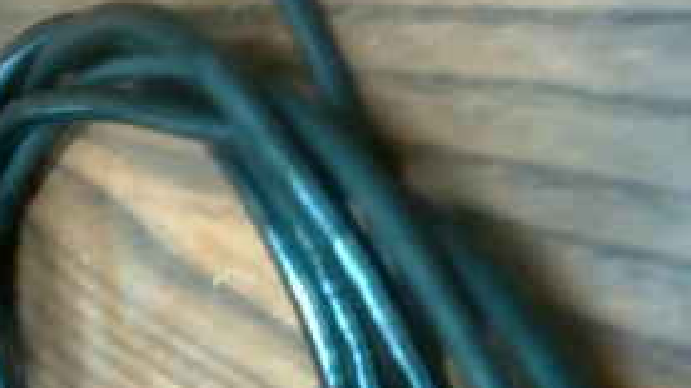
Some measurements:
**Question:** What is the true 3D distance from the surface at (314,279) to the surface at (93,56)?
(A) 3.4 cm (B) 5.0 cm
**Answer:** B

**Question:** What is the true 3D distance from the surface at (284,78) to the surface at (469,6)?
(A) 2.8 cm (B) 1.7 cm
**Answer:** A

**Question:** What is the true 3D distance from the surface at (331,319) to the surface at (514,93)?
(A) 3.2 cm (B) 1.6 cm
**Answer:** A

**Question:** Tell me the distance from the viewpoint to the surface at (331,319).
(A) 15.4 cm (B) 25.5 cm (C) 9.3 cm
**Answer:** C

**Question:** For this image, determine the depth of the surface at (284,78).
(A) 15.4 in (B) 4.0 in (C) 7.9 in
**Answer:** B

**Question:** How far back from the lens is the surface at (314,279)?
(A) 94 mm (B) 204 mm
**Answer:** A

